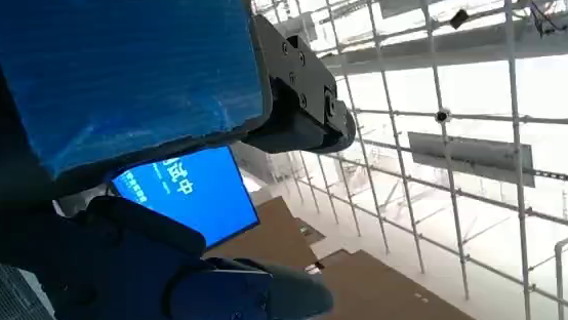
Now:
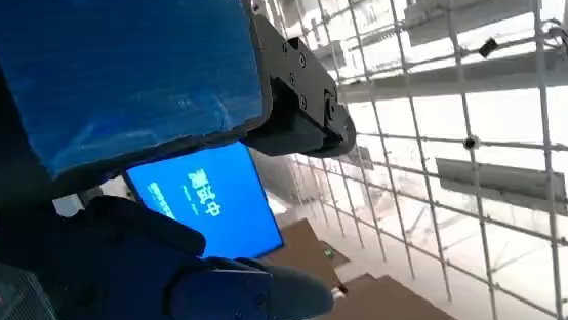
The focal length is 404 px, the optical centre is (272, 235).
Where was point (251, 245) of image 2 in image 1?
[227, 224]
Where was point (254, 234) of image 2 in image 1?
[229, 212]
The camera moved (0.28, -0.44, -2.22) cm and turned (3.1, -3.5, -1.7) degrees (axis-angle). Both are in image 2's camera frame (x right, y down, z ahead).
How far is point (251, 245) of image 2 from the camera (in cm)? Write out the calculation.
Match in image 1: (227, 224)
Lens distortion: small
Without the rotation = (227, 224) rotated by (-3.1, 3.5, 1.7) degrees = (252, 245)
Parallax in x = 252 - 251 = 1 px, too small to triangulate
Depth by eye ~ 129.2 cm
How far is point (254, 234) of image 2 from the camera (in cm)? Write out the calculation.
Match in image 1: (229, 212)
Lens distortion: small
Without the rotation = (229, 212) rotated by (-3.1, 3.5, 1.7) degrees = (254, 233)
Parallax in y = 233 - 234 = -1 px, too small to triangulate
Depth by eye ~ 128.9 cm
